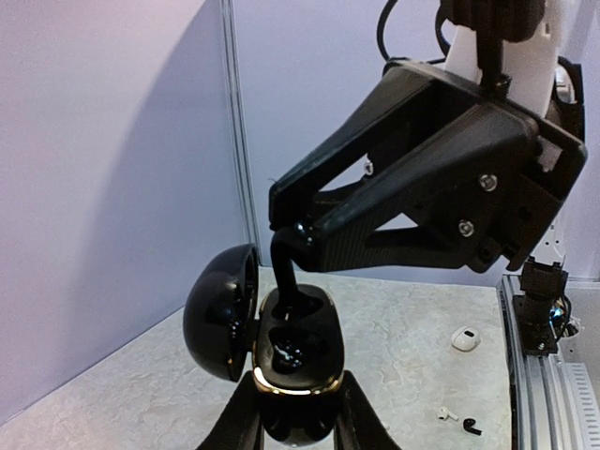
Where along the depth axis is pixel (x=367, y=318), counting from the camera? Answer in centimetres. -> 61.7 centimetres.
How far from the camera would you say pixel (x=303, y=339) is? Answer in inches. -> 3.4 inches.
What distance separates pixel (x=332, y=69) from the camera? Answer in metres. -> 0.746 metres.
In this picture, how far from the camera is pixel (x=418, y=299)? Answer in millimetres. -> 657 millimetres.
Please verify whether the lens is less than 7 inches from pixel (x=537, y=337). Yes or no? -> No.
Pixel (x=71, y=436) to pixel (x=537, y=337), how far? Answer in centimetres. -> 78.6 centimetres.
